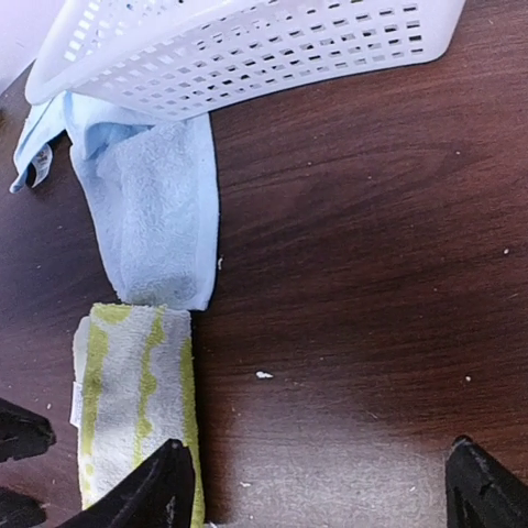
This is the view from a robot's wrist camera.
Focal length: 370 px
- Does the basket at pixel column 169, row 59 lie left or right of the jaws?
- left
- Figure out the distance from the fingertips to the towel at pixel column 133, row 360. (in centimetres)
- 10.9 cm
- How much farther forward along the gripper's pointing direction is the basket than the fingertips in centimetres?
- 11.8 cm
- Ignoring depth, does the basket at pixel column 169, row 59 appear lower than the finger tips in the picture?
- no
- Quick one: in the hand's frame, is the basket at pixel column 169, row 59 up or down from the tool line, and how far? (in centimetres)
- up by 11.5 cm
